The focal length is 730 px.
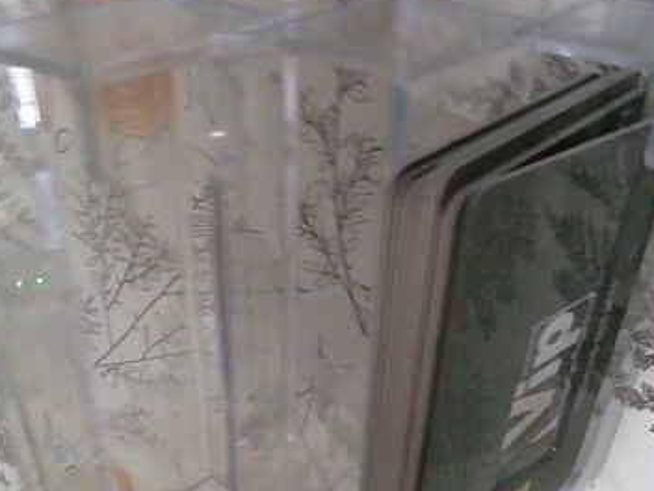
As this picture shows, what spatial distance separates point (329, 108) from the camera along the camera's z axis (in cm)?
15.0

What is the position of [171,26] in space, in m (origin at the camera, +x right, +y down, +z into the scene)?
(-0.034, -0.049, 0.164)

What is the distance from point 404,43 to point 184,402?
0.14 metres

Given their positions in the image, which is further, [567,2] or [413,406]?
[567,2]

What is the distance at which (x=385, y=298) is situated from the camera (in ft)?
0.29

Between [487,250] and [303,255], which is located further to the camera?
[303,255]

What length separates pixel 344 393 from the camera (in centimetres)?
18.8

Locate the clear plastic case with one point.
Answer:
(181, 252)

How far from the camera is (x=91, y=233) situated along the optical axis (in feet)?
0.72

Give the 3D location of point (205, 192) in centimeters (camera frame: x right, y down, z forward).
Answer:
(-3.0, -1.3, 18.2)

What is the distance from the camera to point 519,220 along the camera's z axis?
8.7 centimetres

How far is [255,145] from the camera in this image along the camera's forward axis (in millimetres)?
166

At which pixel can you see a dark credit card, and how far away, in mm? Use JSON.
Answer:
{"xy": [534, 363], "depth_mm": 108}

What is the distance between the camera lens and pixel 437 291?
0.275 feet

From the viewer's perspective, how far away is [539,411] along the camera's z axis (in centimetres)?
11.8

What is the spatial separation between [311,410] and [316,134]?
8.2 cm

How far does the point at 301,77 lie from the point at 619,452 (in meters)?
0.10

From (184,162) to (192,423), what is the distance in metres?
0.10

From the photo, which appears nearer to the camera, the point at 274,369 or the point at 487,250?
the point at 487,250
